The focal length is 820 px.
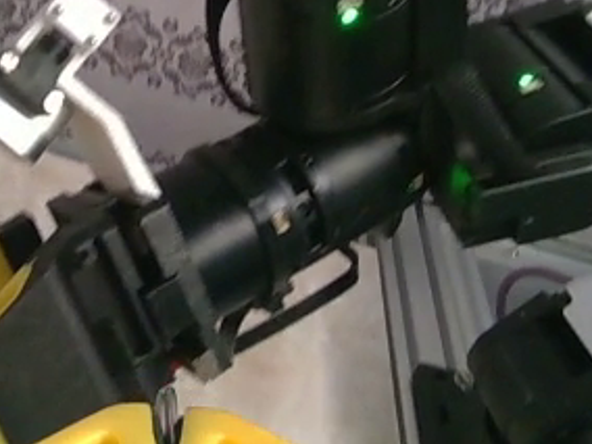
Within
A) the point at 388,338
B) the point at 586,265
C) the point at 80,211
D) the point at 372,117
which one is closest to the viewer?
the point at 80,211

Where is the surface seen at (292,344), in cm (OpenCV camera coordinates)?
(-0.4, 8.6, 59.8)

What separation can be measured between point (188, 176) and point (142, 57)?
45.5cm

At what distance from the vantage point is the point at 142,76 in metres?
0.72

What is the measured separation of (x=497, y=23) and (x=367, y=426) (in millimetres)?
319

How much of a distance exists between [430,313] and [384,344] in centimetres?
6.4

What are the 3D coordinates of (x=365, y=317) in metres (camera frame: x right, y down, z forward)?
(0.051, 0.072, 0.650)

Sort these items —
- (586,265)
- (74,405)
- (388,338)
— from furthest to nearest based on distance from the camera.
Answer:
(586,265) → (388,338) → (74,405)

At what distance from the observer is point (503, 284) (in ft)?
2.44

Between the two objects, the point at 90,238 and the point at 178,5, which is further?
the point at 178,5

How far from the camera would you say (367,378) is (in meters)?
0.60

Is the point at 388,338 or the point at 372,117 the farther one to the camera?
the point at 388,338

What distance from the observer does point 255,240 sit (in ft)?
0.91

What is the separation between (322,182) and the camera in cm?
28.7

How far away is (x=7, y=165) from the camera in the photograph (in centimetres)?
63.1

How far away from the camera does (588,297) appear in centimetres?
46.5

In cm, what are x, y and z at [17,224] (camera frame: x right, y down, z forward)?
(-10.2, 0.1, 29.2)

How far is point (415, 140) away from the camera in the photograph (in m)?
0.30

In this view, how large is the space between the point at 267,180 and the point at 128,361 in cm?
8.0

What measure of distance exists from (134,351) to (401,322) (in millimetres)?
438

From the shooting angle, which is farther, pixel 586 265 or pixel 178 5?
pixel 586 265

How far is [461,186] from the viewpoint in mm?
298

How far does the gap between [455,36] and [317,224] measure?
77mm
